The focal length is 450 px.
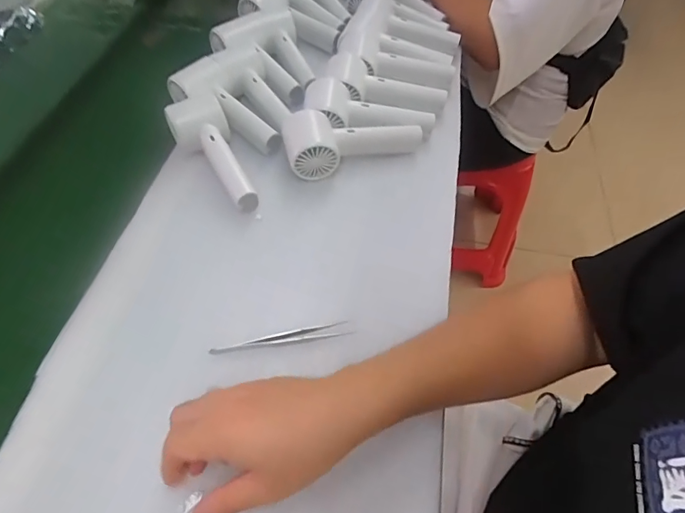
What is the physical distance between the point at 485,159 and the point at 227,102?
0.616m

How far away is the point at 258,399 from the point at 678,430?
0.243 meters

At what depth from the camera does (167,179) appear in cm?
47.3

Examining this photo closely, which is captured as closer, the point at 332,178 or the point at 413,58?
the point at 332,178

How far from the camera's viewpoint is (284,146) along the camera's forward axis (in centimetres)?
51.1

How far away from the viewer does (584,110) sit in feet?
2.968

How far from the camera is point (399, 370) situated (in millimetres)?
316

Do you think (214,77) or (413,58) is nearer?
(214,77)

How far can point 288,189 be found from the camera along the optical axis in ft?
1.635

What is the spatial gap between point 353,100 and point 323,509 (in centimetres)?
43.5

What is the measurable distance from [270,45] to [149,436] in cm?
48.0

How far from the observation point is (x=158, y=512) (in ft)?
1.051

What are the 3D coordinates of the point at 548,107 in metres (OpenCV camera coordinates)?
(0.390, -0.283, 0.854)

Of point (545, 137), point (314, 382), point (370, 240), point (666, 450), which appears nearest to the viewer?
point (666, 450)

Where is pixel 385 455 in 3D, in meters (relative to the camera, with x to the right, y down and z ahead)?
(0.033, 0.152, 0.345)

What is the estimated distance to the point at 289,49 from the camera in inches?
23.29

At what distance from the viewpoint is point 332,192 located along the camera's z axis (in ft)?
1.663

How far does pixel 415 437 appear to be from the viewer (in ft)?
1.142

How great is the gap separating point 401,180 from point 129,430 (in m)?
0.370

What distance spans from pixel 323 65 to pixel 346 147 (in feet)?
0.512

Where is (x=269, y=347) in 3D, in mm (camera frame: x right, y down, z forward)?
(-64, 79, 393)

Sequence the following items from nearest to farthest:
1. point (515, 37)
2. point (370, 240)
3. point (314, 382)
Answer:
1. point (314, 382)
2. point (370, 240)
3. point (515, 37)
